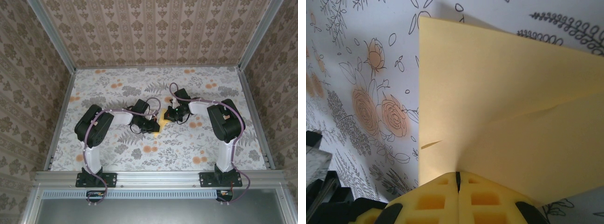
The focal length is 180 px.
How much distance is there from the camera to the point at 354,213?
125 millimetres

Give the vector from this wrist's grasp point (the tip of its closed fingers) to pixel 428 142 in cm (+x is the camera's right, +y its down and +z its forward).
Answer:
(-1.6, -1.9, 0.5)

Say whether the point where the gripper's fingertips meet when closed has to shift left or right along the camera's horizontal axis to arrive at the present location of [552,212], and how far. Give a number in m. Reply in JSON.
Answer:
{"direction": "right", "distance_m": 0.035}

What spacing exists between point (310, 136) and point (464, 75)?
0.093 meters

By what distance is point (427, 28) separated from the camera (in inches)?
2.91

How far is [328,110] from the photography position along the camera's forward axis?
0.683 feet

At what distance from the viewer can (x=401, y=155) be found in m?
0.129

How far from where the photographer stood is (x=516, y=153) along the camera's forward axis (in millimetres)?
67

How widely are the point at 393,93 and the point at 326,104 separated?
0.476 ft

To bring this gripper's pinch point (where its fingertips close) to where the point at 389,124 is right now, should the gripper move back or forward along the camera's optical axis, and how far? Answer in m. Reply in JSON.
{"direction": "forward", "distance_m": 0.031}

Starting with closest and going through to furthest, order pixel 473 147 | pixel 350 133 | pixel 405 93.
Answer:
pixel 473 147, pixel 405 93, pixel 350 133

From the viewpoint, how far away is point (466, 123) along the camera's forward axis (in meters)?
0.077

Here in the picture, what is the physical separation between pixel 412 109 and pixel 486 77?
5.3 cm

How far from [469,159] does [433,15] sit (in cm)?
6.2

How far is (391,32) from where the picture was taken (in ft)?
0.299

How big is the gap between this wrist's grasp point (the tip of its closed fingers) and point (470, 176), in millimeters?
13

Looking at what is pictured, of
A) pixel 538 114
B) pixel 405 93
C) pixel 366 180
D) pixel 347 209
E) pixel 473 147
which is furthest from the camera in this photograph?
pixel 366 180

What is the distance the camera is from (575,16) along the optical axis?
1.77 inches

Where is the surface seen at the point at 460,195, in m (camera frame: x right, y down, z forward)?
(0.001, 0.031, 0.068)

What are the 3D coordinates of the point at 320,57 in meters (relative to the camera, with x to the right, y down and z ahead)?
(-0.125, -0.050, 0.166)

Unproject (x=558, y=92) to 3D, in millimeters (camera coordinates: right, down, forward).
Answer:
(29, -6, 52)

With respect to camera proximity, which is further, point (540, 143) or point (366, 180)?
point (366, 180)

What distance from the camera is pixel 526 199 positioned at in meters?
0.064

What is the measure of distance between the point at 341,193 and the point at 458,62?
0.166 metres

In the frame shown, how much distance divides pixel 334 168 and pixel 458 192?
1.000 feet
